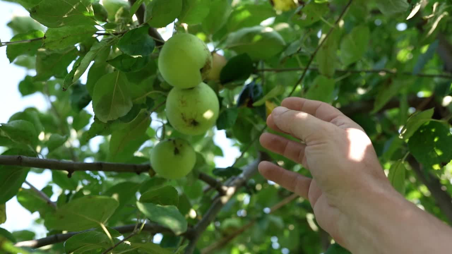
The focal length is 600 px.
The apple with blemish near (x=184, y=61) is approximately 64 millimeters in width.
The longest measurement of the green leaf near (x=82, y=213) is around 75 millimeters.
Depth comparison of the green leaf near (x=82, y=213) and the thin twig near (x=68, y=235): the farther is the thin twig.
